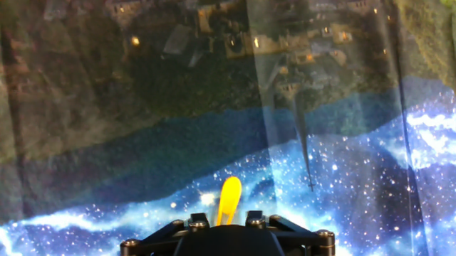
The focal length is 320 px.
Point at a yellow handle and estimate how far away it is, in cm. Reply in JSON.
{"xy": [231, 189], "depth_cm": 28.7}
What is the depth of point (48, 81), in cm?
27.4
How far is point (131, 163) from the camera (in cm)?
27.9
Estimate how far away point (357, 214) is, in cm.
29.9
